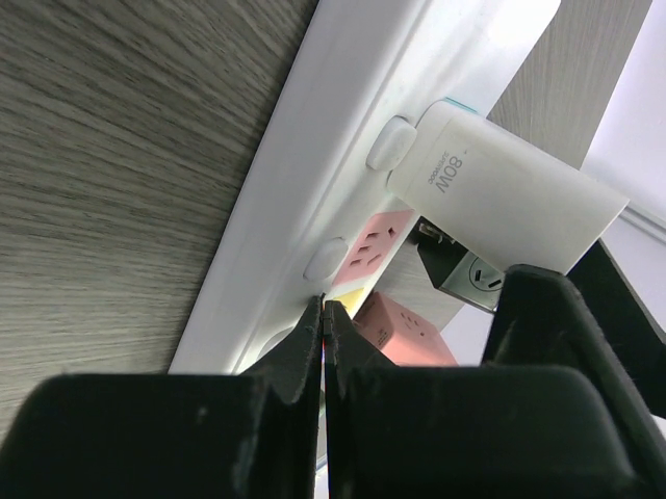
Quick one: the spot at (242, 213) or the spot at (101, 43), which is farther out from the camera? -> spot at (242, 213)
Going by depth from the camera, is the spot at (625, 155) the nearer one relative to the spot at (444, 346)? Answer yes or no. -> no
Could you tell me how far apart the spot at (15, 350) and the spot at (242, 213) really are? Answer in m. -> 0.070
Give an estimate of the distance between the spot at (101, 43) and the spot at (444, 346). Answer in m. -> 0.273
